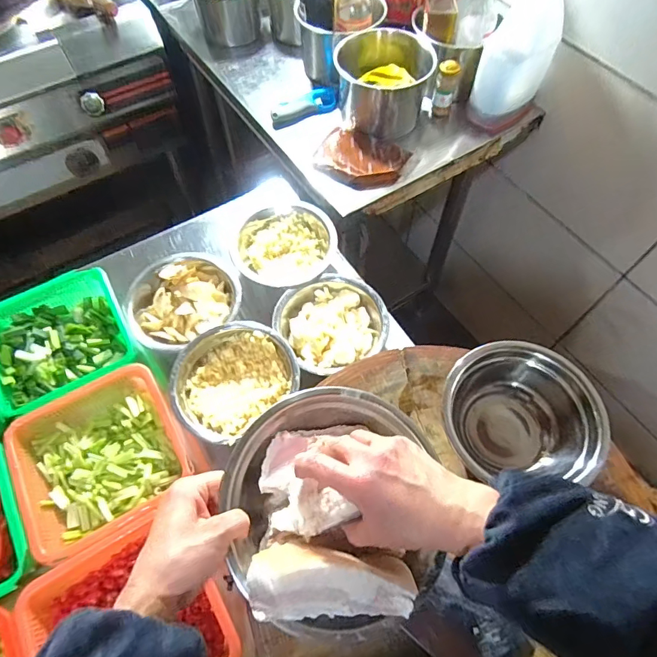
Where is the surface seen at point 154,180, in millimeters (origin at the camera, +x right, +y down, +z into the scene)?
(-623, -531, 1586)

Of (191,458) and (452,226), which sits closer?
(191,458)

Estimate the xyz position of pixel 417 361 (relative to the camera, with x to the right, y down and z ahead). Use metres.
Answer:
(0.106, 0.039, 0.529)

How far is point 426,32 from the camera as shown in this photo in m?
0.813

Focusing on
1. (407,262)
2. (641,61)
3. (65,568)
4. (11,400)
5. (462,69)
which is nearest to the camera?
(65,568)

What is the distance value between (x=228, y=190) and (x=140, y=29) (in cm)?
60.8

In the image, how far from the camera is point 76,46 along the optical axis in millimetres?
1015

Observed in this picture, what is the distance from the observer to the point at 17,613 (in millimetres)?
424

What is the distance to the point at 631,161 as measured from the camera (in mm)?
781

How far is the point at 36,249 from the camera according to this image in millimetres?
1603

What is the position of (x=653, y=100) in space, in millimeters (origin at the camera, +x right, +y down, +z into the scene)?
(520, -365, 708)

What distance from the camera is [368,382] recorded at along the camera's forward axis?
51.8 centimetres

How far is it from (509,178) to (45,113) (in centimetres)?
113.4

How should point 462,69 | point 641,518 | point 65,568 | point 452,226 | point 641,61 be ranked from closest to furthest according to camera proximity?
point 641,518 < point 65,568 < point 641,61 < point 462,69 < point 452,226

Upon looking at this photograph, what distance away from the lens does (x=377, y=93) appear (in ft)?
2.565

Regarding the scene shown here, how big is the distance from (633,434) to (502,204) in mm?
645

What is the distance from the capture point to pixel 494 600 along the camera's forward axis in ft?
0.910

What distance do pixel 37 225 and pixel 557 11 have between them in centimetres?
166.1

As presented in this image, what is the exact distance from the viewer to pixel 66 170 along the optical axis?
123.7 centimetres

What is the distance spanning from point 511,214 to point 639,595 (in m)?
0.962

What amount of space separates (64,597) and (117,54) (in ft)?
3.757

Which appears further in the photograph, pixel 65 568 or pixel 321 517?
pixel 65 568

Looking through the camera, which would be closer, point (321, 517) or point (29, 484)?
point (321, 517)
